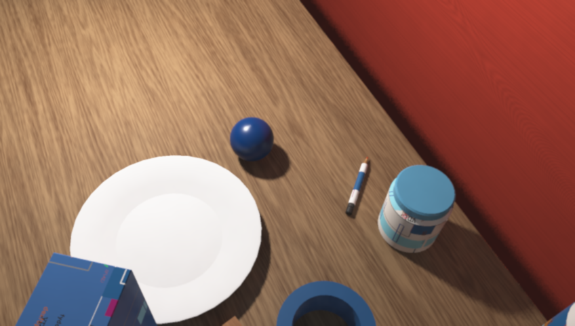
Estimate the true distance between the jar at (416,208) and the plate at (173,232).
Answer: 0.307 m.
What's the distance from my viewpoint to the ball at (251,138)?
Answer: 0.694 m.
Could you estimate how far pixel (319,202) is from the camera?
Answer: 0.706 m.
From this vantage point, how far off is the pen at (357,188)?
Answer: 0.712 m.
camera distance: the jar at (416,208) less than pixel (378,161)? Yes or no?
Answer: Yes.
